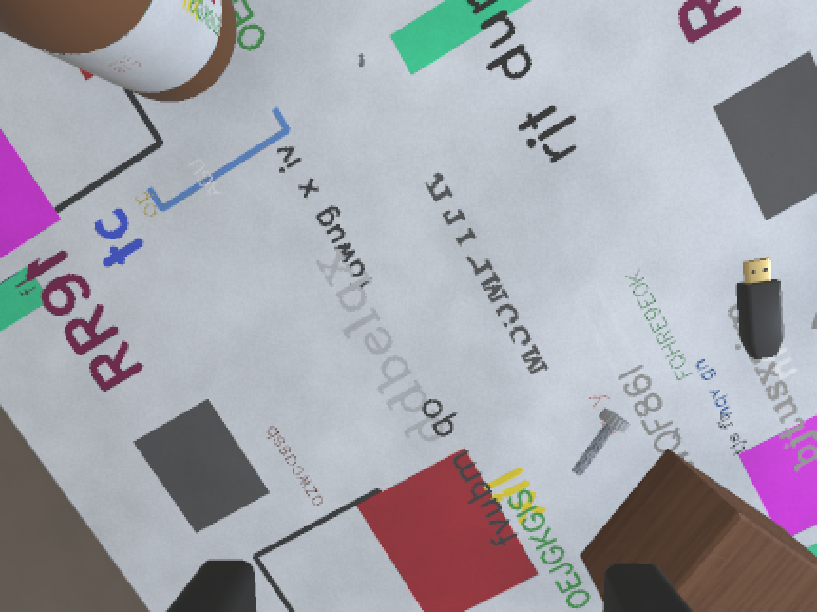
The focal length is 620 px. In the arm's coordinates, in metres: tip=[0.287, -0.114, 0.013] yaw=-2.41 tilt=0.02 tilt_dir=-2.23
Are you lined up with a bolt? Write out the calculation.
Bolt: pixel (601, 439)
Spot straight below the gripper: (420, 422)
Offset right in the image ≈ 0.059 m
Offset up in the image ≈ -0.005 m
Image right, in the arm's axes = (cos(yaw), sin(yaw)) = (cos(-2.41), sin(-2.41)) = (-0.744, -0.668)
Image up, in the arm's axes = (-sin(yaw), cos(yaw)) = (0.668, -0.744)
Move = offset right × image right + offset up × image up = 0.059 × (-0.744, -0.668) + (-0.005) × (0.668, -0.744) = (-0.047, -0.036) m
Goal = tip + move = (0.287, -0.114) + (-0.047, -0.036) = (0.240, -0.150) m
Distance to move = √((-0.047)² + (-0.036)²) = 0.059 m
Lined up (within 0.02 m)? 0.059 ≥ 0.02, so no
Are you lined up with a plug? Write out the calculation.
Plug: pixel (760, 310)
Spot straight below the gripper: (420, 422)
Offset right in the image ≈ 0.106 m
Offset up in the image ≈ 0.038 m
Image right, in the arm's axes = (cos(yaw), sin(yaw)) = (cos(-2.41), sin(-2.41)) = (-0.744, -0.668)
Image up, in the arm's axes = (-sin(yaw), cos(yaw)) = (0.668, -0.744)
Move = offset right × image right + offset up × image up = 0.106 × (-0.744, -0.668) + 0.038 × (0.668, -0.744) = (-0.053, -0.099) m
Goal = tip + move = (0.287, -0.114) + (-0.053, -0.099) = (0.234, -0.213) m
Distance to move = √((-0.053)² + (-0.099)²) = 0.112 m
Lined up (within 0.02 m)? 0.112 ≥ 0.02, so no
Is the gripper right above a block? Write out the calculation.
Block: pixel (732, 573)
Spot straight below the gripper: (420, 422)
Offset right in the image ≈ 0.083 m
Offset up in the image ≈ -0.027 m
Image right, in the arm's axes = (cos(yaw), sin(yaw)) = (cos(-2.41), sin(-2.41)) = (-0.744, -0.668)
Image up, in the arm's axes = (-sin(yaw), cos(yaw)) = (0.668, -0.744)
Move = offset right × image right + offset up × image up = 0.083 × (-0.744, -0.668) + (-0.027) × (0.668, -0.744) = (-0.080, -0.035) m
Goal = tip + move = (0.287, -0.114) + (-0.080, -0.035) = (0.207, -0.149) m
Distance to move = √((-0.080)² + (-0.035)²) = 0.087 m
Lined up (within 0.02 m)? 0.087 ≥ 0.02, so no
